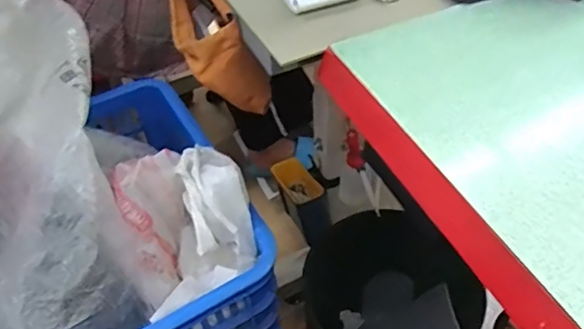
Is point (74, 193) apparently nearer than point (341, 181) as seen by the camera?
Yes

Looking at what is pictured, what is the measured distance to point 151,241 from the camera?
61.8 cm

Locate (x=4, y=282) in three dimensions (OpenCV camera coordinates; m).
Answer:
(-0.285, 0.116, 0.531)

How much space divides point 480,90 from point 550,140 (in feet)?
0.271

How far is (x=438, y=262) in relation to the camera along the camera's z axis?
76.0cm

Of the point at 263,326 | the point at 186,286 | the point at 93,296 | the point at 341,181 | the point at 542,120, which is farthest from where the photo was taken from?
the point at 341,181

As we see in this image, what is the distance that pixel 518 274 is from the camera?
1.297ft

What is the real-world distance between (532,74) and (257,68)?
1.116 ft

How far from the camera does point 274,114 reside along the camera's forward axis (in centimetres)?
117.0

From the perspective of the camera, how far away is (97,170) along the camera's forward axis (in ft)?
1.834

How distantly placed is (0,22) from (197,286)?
0.409 metres

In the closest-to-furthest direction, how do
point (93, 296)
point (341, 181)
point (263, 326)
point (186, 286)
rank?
point (93, 296) → point (186, 286) → point (263, 326) → point (341, 181)

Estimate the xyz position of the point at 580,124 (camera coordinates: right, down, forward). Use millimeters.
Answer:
(260, -36, 480)

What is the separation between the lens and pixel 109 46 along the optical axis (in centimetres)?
97.2

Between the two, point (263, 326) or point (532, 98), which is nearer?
point (532, 98)

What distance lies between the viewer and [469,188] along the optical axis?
1.431 ft

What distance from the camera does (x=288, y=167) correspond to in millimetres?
1041

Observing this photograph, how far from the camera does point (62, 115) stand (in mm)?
601

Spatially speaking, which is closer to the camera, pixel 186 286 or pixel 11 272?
pixel 11 272

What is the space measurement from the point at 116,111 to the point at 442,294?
0.589 metres

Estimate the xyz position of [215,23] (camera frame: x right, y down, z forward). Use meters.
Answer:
(-0.101, -0.188, 0.704)

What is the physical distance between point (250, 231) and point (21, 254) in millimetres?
240

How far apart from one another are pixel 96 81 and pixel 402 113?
70.2cm
